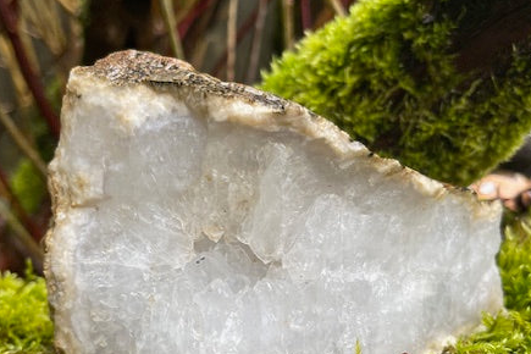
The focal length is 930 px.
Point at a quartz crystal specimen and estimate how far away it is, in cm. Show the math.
Pixel: (243, 249)
Edge pixels: (56, 209), (499, 300)
Apparent size = sqrt((499 - 56)**2 + (300 - 209)**2) = 452 px
Physical size ~ 9.8 cm
Distance from the camera = focal length * physical size / apparent size = 930 * 9.8 / 452 = 20.2 cm
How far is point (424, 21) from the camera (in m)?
0.24
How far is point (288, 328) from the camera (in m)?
0.20
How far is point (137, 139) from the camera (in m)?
0.20
